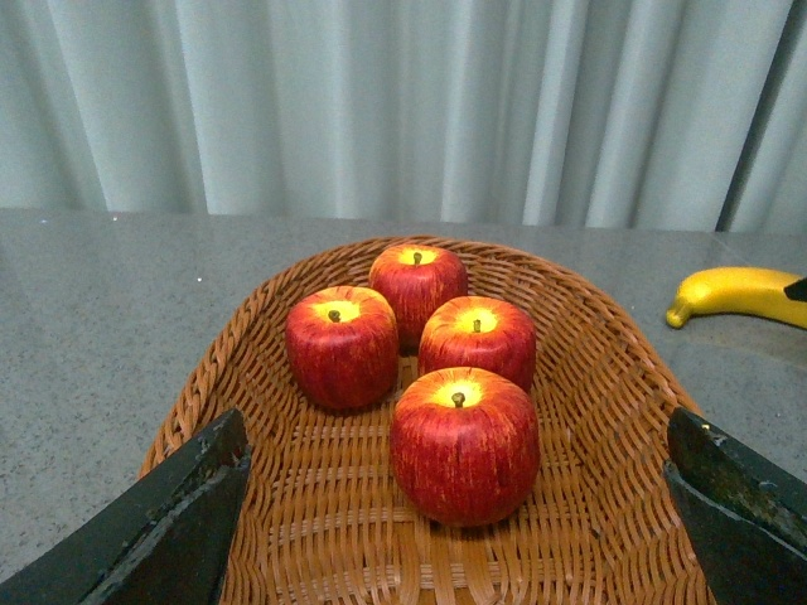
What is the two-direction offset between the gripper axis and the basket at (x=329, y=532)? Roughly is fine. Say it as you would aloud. Left four centimetres, down fourteen centimetres
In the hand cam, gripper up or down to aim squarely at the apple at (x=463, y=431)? Down
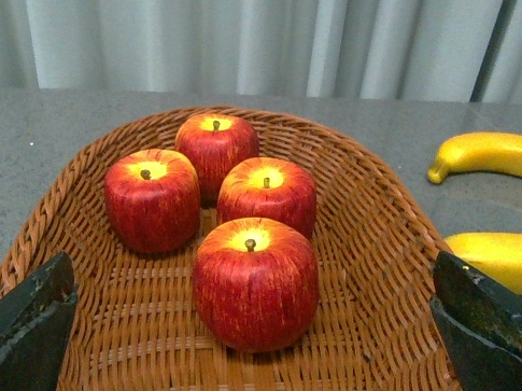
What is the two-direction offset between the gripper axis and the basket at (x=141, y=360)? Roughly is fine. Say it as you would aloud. Left five centimetres, down fourteen centimetres
